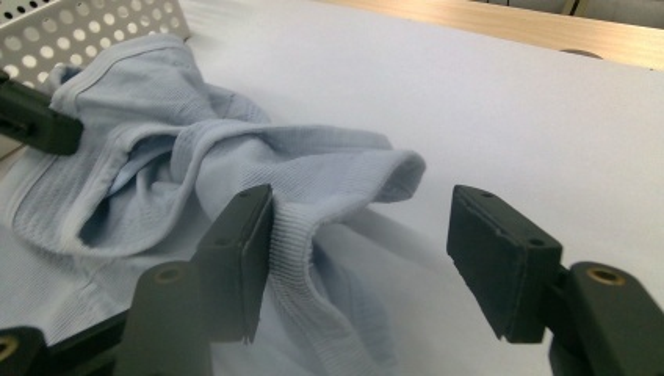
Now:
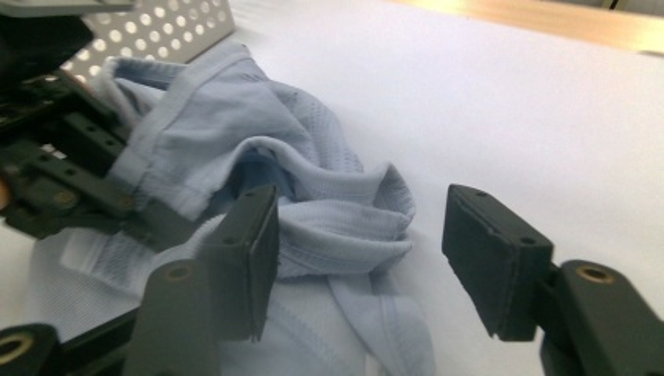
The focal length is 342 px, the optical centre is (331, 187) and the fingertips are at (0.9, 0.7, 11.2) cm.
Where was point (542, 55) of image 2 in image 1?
[476, 54]
